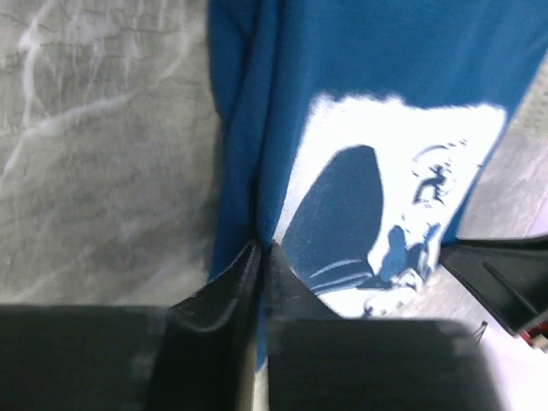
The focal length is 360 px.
Point (329, 132) appears at a camera distance of 0.148 meters.
The camera sees point (214, 148) at a depth of 0.137 meters.
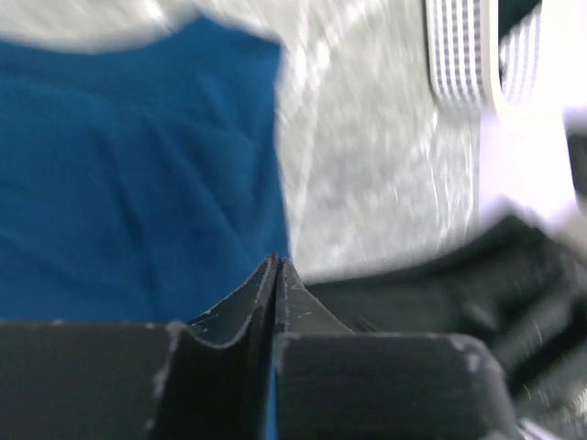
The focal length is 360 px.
Point (62, 303) appears at a camera distance of 0.197 meters.
The camera sees point (464, 192) at a depth of 0.565 meters.
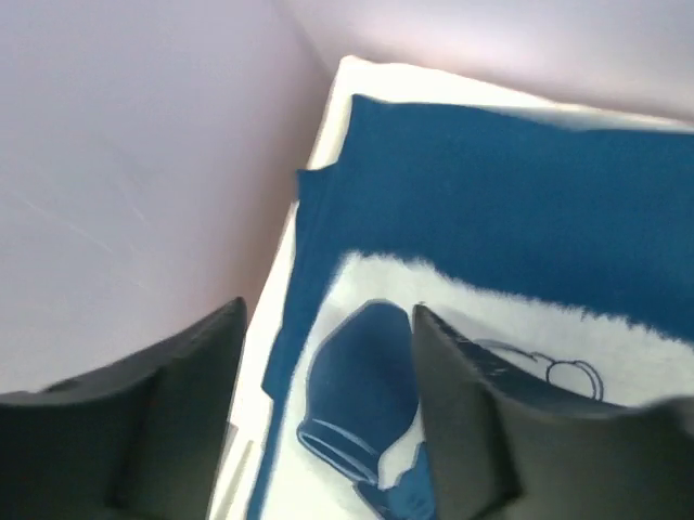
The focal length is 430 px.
Point (639, 176) appears at a camera distance of 0.170 meters.
The camera sees point (466, 30) at a depth of 0.185 meters.
